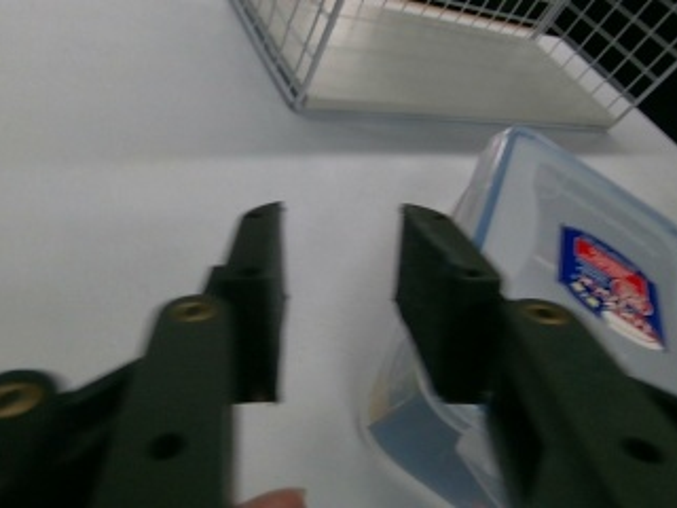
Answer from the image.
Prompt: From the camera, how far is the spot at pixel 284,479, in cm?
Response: roughly 17.1cm

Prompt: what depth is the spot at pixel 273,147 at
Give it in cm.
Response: roughly 28.0cm

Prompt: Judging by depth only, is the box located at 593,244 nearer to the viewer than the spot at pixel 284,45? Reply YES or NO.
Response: YES

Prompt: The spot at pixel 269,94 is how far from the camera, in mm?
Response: roughly 311mm

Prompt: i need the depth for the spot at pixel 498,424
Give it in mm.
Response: roughly 79mm

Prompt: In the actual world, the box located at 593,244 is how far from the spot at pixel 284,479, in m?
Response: roughly 0.170m

